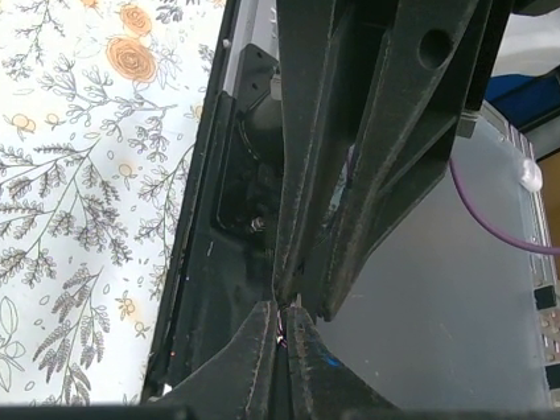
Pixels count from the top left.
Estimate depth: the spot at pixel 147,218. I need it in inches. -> About 13.9 inches.
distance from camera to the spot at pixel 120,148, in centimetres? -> 36.2 centimetres from the camera.
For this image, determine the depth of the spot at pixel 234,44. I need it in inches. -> 19.1 inches, roughly.
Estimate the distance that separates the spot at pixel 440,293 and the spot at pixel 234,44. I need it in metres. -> Around 0.325 metres.
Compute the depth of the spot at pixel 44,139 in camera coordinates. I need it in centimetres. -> It's about 32.9 centimetres away.
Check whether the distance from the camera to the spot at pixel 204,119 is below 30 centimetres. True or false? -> false
